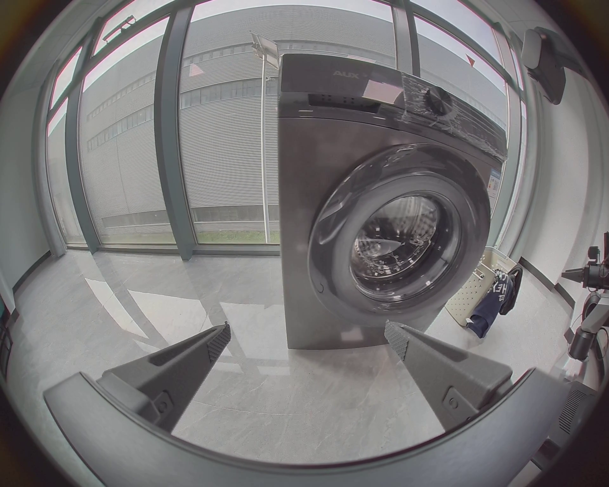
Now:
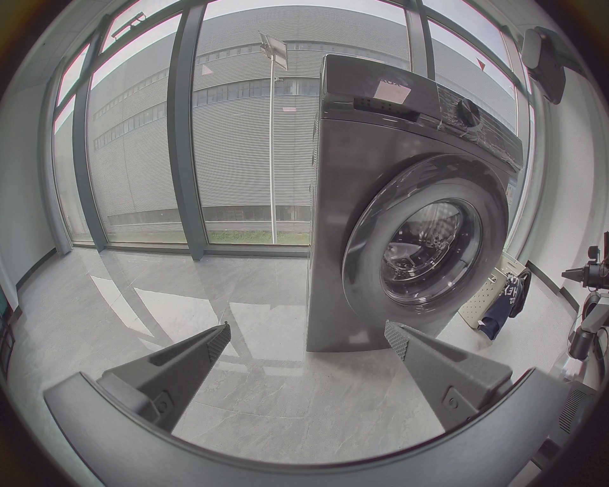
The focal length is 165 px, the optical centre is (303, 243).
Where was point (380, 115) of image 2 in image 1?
[341, 110]
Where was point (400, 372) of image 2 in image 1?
[383, 371]
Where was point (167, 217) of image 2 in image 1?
[161, 218]
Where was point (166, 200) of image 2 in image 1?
[159, 201]
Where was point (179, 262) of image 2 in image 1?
[169, 262]
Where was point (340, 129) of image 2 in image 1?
[298, 126]
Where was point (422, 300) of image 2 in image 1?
[400, 297]
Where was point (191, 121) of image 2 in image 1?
[179, 123]
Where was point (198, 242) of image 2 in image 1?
[187, 242]
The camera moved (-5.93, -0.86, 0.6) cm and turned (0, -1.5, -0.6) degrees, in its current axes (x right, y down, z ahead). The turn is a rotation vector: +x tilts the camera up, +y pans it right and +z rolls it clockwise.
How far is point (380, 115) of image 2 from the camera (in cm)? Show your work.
Same point in image 1: (341, 110)
Lens distortion: too large to triangulate
Depth ≈ 21.5 cm
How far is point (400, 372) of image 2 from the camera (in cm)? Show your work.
Same point in image 1: (383, 371)
Lens distortion: too large to triangulate
Depth ≈ 47.0 cm
